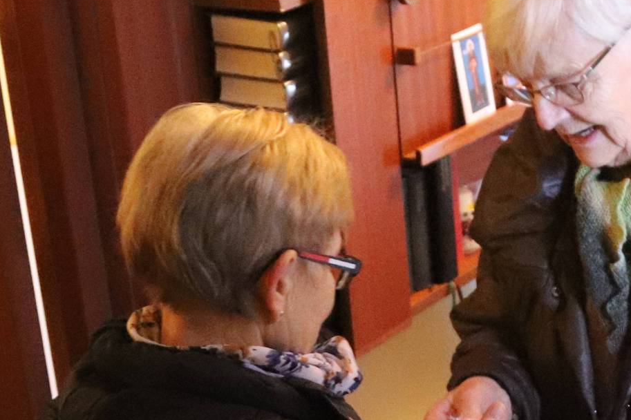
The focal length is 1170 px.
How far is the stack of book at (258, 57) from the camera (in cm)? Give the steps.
Edges: (304, 8), (305, 119)
Actual size: about 19.3 cm
Size in pixels = sqrt((305 - 304)^2 + (119 - 8)^2) = 111 px
Depth = focal length * actual size / size in pixels = 1170 * 19.3 / 111 = 203.4 cm
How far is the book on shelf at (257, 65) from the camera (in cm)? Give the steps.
Edges: (214, 58), (310, 64)
Actual size: about 16.6 cm
Size in pixels = sqrt((310 - 214)^2 + (64 - 58)^2) = 96 px
Depth = focal length * actual size / size in pixels = 1170 * 16.6 / 96 = 202.3 cm
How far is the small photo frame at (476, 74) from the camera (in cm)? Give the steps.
Edges: (464, 29), (482, 119)
Actual size: about 19.3 cm
Size in pixels = sqrt((482 - 464)^2 + (119 - 29)^2) = 92 px
Depth = focal length * actual size / size in pixels = 1170 * 19.3 / 92 = 245.4 cm
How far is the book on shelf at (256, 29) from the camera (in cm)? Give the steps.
Edges: (211, 33), (313, 31)
Actual size: about 17.4 cm
Size in pixels = sqrt((313 - 211)^2 + (33 - 31)^2) = 102 px
Depth = focal length * actual size / size in pixels = 1170 * 17.4 / 102 = 199.6 cm
